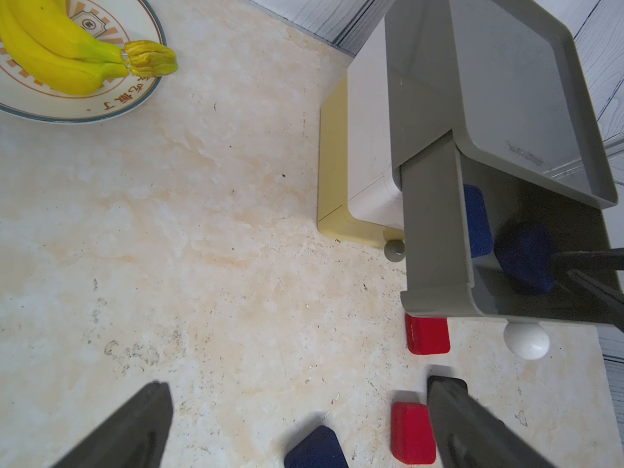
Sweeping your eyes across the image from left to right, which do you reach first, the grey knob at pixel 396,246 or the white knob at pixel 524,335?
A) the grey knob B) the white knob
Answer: A
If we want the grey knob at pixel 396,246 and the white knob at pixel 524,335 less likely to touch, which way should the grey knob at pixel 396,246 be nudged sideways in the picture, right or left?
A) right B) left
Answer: B
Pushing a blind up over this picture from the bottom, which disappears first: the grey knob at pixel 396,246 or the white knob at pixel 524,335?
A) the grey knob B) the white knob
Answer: B
